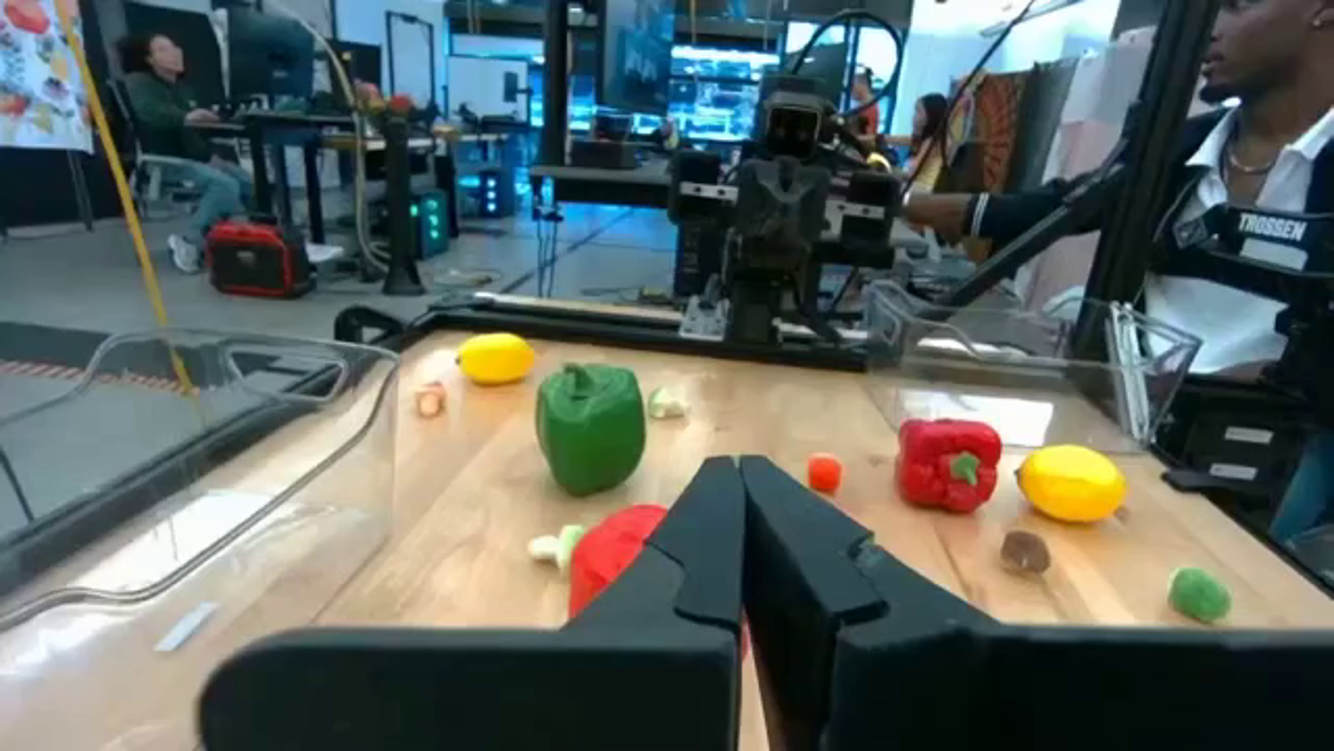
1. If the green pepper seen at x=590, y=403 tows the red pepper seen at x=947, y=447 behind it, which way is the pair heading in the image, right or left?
left
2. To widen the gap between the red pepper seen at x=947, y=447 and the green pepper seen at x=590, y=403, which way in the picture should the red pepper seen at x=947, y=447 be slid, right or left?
right
